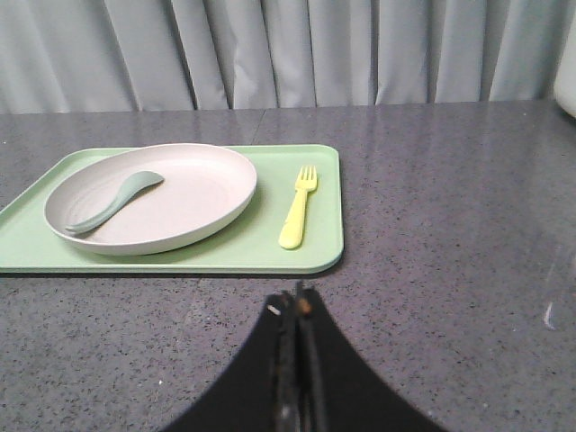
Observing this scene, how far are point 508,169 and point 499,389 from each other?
1.069ft

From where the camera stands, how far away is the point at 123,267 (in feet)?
1.307

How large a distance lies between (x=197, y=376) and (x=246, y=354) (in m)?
0.247

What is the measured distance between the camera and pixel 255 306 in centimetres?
36.2

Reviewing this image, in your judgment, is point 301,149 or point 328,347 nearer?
point 328,347

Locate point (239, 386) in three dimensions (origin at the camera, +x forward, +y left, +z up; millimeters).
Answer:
(73, 7, -30)

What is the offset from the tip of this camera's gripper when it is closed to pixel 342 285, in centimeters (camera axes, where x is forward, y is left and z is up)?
(26.1, -4.6, -3.6)

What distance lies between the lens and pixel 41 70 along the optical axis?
0.804 meters

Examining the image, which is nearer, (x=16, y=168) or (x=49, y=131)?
(x=16, y=168)

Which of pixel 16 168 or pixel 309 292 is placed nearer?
pixel 309 292

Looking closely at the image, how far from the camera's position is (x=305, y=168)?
56.6 cm

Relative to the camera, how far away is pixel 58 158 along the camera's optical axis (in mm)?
653

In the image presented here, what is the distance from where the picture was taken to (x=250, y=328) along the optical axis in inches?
13.51

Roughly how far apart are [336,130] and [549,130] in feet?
0.977

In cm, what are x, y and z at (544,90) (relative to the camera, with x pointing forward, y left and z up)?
(73.8, -42.7, 19.0)

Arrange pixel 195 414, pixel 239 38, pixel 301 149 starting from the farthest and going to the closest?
1. pixel 239 38
2. pixel 301 149
3. pixel 195 414

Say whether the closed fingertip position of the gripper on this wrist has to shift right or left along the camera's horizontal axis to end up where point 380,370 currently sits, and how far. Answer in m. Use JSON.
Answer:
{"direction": "right", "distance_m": 0.062}

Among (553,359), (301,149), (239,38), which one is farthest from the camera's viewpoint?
(239,38)

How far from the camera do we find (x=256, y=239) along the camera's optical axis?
44.0 cm

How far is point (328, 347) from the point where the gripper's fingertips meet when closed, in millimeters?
33

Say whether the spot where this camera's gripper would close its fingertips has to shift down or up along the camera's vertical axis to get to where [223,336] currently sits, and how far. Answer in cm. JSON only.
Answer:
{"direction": "down", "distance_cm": 6.7}

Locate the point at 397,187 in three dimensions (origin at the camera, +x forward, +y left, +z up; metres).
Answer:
(0.517, -0.131, 0.021)

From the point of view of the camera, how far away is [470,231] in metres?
0.433

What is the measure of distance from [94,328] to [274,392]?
326mm

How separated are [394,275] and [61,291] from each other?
292mm

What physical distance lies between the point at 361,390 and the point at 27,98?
3.076 feet

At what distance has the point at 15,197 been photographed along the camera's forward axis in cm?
55.5
